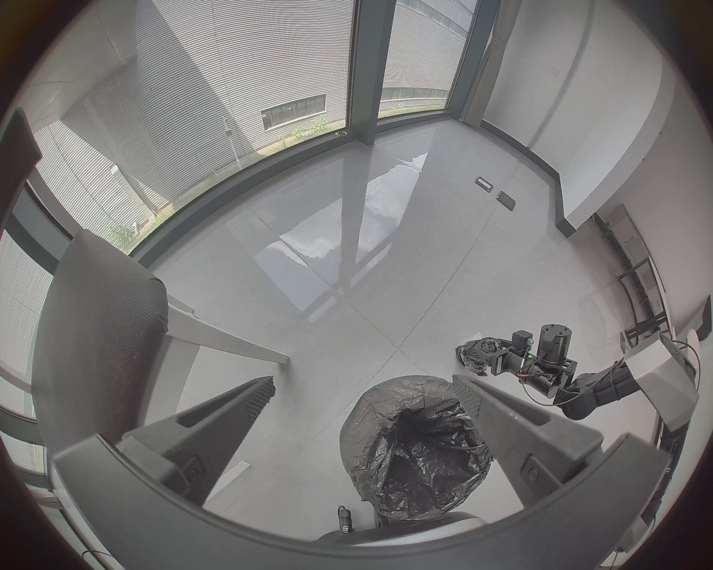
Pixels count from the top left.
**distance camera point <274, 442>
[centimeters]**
39.3

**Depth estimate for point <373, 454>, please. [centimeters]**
23.2

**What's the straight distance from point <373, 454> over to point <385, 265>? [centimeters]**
53.0

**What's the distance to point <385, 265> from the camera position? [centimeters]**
64.4

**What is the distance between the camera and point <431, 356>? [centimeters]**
52.8

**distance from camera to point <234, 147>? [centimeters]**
62.0

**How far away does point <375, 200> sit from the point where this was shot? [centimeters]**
77.3

